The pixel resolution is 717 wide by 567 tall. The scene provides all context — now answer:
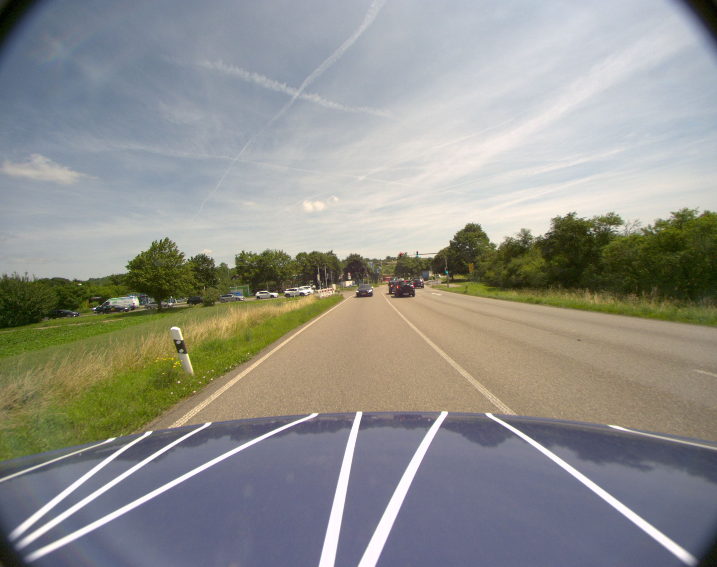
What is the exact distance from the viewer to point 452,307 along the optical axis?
579 inches

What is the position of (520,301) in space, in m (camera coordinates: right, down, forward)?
(9.91, 0.96, 15.56)

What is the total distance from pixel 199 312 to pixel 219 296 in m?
11.6

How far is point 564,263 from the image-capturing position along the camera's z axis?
2465 centimetres

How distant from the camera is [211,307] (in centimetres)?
3383

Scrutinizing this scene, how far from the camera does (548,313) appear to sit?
1103 centimetres

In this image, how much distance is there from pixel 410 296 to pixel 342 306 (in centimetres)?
901

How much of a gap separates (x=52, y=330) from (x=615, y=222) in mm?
50824

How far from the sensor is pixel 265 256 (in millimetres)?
65065

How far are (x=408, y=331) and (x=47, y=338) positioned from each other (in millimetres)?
31024

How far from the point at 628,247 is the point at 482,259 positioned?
3459 cm

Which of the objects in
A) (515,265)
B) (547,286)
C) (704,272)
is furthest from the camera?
(515,265)

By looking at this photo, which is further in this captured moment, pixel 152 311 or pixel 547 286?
pixel 152 311

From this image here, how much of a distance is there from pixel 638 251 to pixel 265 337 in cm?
2179

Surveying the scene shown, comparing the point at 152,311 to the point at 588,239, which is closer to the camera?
the point at 588,239

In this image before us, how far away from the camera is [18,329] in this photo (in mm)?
28776

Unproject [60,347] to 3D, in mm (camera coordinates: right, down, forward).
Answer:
(-18668, 3819, 15717)

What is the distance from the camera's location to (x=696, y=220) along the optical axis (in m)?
13.0

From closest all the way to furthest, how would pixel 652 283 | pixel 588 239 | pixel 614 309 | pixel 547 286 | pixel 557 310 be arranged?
pixel 614 309 → pixel 557 310 → pixel 652 283 → pixel 588 239 → pixel 547 286

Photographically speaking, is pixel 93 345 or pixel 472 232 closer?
pixel 93 345

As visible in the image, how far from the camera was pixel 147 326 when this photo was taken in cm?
2185

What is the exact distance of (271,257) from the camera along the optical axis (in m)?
65.1

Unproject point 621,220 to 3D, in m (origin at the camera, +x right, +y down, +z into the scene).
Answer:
(19.64, -4.94, 18.89)
